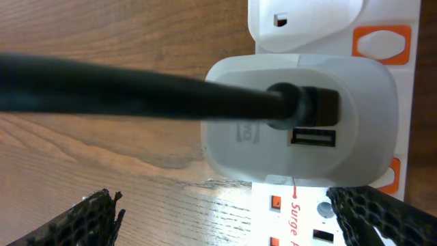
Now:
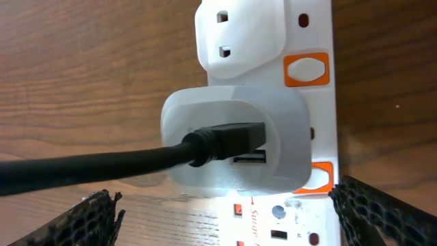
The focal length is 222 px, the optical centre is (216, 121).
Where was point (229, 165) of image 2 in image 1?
[286, 146]
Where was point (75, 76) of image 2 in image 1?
[106, 48]
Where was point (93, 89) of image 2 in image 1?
[123, 62]
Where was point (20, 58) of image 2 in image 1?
[53, 28]
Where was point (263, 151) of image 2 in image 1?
[333, 132]
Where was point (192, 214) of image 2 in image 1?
[217, 203]
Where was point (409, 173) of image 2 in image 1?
out of view
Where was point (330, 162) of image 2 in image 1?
[398, 160]
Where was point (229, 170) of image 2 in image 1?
[286, 152]
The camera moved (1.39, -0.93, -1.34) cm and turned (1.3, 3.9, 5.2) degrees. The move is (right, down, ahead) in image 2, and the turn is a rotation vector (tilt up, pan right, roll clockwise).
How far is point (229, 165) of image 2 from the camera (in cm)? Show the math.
In image 1: (286, 146)
Lens distortion: small
With the camera's turn undone = (286, 146) rotated by (-1.3, -3.9, -5.2) degrees = (272, 145)
Disparity in x = 272 - 229 = 43 px
Pixels from centre = 272 - 216 = 56 px
Depth = (focal length × move right - pixels from centre × move ahead) / disparity = (222 × 1.39 - 56 × (-1.34)) / 43 = (308.58 - (-75.04)) / 43 = 383.62 / 43 = 8.9 cm
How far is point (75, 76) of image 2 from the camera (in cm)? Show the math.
In image 1: (106, 48)
Lens distortion: small
With the camera's turn undone = (106, 48) rotated by (-1.3, -3.9, -5.2) degrees = (81, 62)
Disparity in y = 62 - 76 = -14 px
Pixels from centre = 62 - 121 = -59 px
Depth = (focal length × move down - pixels from centre × move ahead) / disparity = (222 × (-0.93) - (-59) × (-1.34)) / (-14) = (-206.46 - 79.06) / (-14) = -285.52 / (-14) = 20.4 cm
